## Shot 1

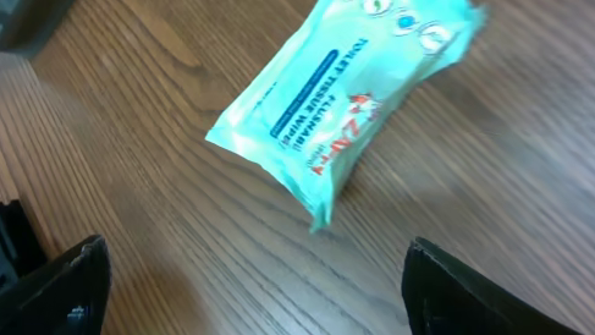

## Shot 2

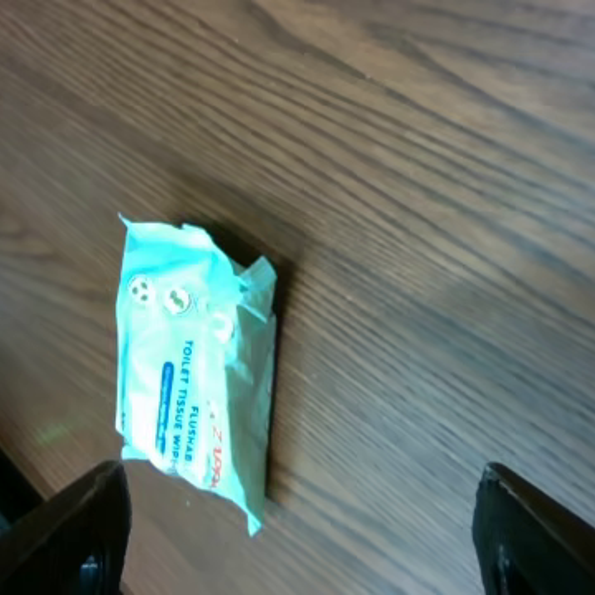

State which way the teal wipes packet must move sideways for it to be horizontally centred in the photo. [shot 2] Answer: right
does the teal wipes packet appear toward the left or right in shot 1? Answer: right
